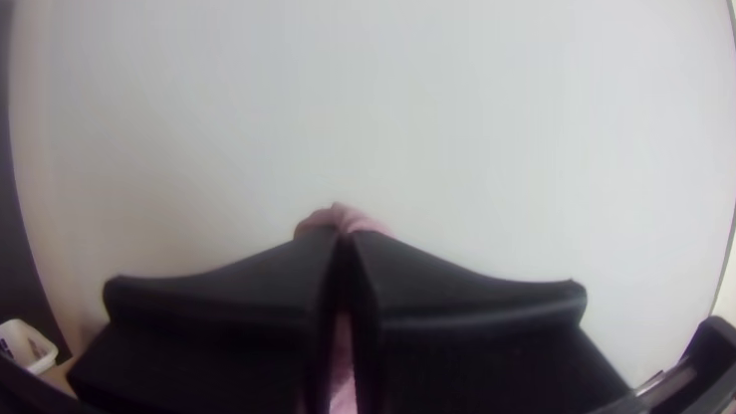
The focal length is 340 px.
Tell me the distance from the camera to pixel (345, 121). Give it in centimeters. Return JSON. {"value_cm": 50.6}
Which would the camera see as farther away: pixel (216, 178) or pixel (355, 89)? Return JSON. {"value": "pixel (216, 178)"}
At what distance from the camera does pixel (168, 49) appear? Give it in centimeters. Return JSON. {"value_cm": 53.4}
closest to cam between pixel (546, 50) and pixel (198, 104)? Return JSON. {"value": "pixel (546, 50)"}
